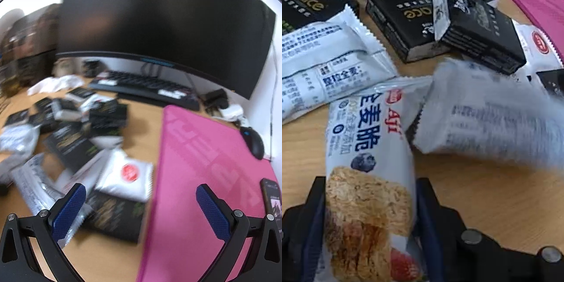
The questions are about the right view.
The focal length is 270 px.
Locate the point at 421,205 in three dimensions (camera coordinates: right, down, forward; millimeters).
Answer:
(0, 25, 105)

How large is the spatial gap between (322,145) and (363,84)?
0.128 ft

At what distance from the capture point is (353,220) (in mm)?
96

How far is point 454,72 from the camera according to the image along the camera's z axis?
0.437 feet

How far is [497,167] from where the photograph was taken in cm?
16.1

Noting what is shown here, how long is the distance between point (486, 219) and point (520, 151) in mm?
42

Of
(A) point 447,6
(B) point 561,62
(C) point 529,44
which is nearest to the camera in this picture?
(A) point 447,6

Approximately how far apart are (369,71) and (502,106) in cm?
7.0

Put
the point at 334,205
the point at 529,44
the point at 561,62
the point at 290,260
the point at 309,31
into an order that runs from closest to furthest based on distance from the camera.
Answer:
the point at 290,260, the point at 334,205, the point at 309,31, the point at 529,44, the point at 561,62

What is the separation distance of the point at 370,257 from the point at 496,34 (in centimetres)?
14.6

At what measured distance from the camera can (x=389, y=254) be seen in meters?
0.092

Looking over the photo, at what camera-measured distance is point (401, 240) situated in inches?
3.74

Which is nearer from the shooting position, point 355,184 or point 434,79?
point 355,184

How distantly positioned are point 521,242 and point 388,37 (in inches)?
6.17

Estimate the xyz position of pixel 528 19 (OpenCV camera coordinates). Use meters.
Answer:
(0.118, -0.124, 0.256)

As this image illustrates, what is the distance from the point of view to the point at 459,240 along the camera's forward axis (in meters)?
0.082

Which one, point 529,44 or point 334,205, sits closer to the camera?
point 334,205

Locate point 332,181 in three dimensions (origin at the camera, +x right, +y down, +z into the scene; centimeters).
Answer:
(-3.5, 1.6, 10.3)

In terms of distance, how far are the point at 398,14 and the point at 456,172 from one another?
0.358 feet

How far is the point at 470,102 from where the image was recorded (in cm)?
12.8

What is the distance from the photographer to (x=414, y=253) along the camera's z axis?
0.313ft

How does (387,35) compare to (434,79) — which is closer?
(434,79)

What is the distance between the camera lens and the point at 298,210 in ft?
0.295
